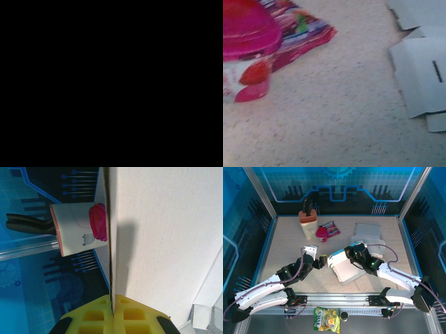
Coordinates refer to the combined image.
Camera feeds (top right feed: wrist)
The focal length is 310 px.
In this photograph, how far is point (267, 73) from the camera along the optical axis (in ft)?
1.219

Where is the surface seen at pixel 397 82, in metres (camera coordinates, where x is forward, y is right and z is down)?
(0.447, 0.092, 0.000)

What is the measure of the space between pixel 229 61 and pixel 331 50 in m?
0.188

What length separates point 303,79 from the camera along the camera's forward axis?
43.2 centimetres

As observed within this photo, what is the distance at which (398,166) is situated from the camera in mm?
357

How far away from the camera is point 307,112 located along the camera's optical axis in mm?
395

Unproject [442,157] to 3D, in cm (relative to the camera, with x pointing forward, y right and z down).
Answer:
(37.3, 13.5, 9.2)

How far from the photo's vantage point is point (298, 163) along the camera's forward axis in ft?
1.135

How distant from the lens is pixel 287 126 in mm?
377

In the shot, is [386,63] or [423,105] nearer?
[423,105]

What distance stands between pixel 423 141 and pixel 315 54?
201mm

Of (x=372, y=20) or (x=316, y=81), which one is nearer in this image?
(x=316, y=81)

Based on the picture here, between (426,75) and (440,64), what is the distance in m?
0.032

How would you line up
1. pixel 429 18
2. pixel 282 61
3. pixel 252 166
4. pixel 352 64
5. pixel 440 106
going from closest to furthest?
pixel 252 166
pixel 440 106
pixel 282 61
pixel 352 64
pixel 429 18

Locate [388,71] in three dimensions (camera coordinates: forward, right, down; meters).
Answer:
(0.462, 0.081, -0.018)

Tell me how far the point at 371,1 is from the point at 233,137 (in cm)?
35.7

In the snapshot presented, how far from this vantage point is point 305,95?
1.354 feet

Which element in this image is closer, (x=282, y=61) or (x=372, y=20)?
(x=282, y=61)

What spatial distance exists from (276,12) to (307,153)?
0.712 feet

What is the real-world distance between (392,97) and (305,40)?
0.478 ft

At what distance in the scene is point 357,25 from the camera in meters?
0.527

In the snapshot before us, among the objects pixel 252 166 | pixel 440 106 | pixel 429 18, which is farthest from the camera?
pixel 429 18

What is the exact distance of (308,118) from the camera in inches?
15.34
